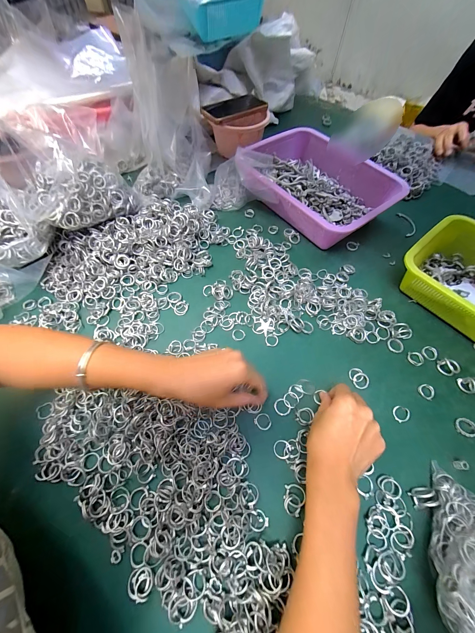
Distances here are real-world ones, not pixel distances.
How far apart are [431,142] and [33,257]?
0.955 meters

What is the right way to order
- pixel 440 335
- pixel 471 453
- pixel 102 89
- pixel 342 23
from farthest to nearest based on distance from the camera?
pixel 342 23 > pixel 102 89 > pixel 440 335 > pixel 471 453

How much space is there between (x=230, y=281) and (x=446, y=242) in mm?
399

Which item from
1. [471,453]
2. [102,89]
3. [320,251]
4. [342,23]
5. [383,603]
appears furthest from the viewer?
[342,23]

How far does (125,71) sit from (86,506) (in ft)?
2.995

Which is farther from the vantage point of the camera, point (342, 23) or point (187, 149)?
point (342, 23)

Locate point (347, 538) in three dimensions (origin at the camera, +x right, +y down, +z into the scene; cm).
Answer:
(9.2, 18.6, 20.3)

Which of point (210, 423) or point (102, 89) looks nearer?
point (210, 423)

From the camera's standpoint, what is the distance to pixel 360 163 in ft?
1.714

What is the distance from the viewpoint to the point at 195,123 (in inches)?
23.33

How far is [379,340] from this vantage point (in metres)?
0.387

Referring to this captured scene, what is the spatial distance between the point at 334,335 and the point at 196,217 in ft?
1.094

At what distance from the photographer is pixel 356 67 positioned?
1.340 m

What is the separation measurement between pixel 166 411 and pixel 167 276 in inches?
9.13

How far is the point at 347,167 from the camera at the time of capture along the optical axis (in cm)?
53.3

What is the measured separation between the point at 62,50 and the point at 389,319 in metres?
1.003

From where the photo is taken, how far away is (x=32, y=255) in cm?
40.6

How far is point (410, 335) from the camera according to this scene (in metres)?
0.388

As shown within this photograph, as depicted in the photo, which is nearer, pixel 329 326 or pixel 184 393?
pixel 184 393

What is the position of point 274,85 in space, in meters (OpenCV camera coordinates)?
(0.098, -0.617, 0.649)

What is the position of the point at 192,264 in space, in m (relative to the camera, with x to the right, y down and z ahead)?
(-0.084, -0.096, 0.448)

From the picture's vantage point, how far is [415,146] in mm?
619

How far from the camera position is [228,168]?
54.7 cm
